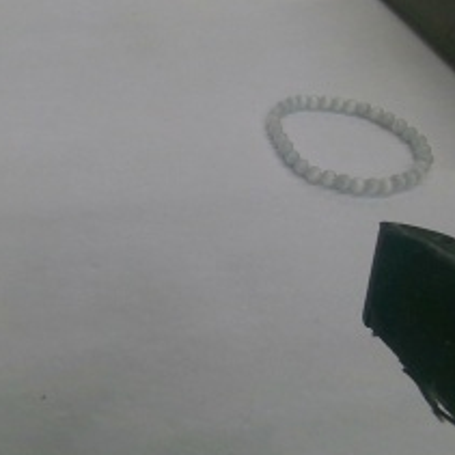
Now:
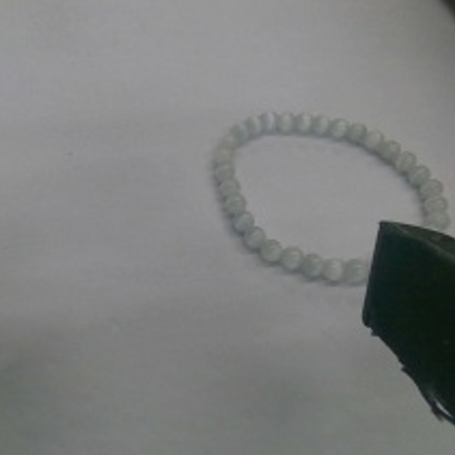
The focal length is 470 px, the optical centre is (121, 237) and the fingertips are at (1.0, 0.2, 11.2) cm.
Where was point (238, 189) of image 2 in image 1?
[286, 139]
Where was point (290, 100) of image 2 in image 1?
[315, 87]
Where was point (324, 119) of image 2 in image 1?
[340, 100]
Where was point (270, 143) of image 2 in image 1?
[303, 116]
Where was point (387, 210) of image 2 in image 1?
[389, 154]
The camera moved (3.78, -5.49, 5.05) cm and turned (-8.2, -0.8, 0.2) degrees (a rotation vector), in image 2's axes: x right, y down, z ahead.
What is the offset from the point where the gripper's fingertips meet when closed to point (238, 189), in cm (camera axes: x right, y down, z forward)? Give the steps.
In image 1: (286, 139)
Lens distortion: small
Corrected for the turn = (286, 139) rotated by (8.2, 0.8, -0.2) degrees = (300, 65)
Parallax in y = 65 - 189 = -124 px
Pixels from centre = 65 - 237 = -172 px
Depth = (focal length * move down - pixels from centre * move ahead) / parallax = (470 * (-5.49) - (-172) * 5.05) / (-124) = (-2580.3 - (-868.6)) / (-124) = -1711.7 / (-124) = 13.8 cm
Right of the camera = (x - centre x) * depth / focal length = (238 - 121) * 13.8 / 470 = 3.4 cm
Down from the camera = (y - centre y) * depth / focal length = (189 - 237) * 13.8 / 470 = -1.4 cm
From the fingertips = (right, down, depth) - fingertips = (3.4, -1.4, 13.8) - (1.0, 0.2, 11.2) = (2.4, -1.6, 2.6) cm
Between the fingers? no
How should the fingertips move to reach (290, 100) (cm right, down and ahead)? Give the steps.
In image 1: (315, 87)
Lens distortion: small
Corrected for the turn = (315, 87) rotated by (8.2, 0.8, -0.2) degrees = (334, 7)
Parallax in y = 7 - 100 = -93 px
Pixels from centre = 7 - 237 = -230 px
Depth = (focal length * move down - pixels from centre * move ahead) / parallax = (470 * (-5.49) - (-230) * 5.05) / (-93) = (-2580.3 - (-1161.5)) / (-93) = -1418.8 / (-93) = 15.3 cm
Right of the camera = (x - centre x) * depth / focal length = (290 - 121) * 15.3 / 470 = 5.5 cm
Down from the camera = (y - centre y) * depth / focal length = (100 - 237) * 15.3 / 470 = -4.5 cm
From the fingertips = (right, down, depth) - fingertips = (5.5, -4.5, 15.3) - (1.0, 0.2, 11.2) = (4.5, -4.7, 4.1) cm
Between the fingers? no
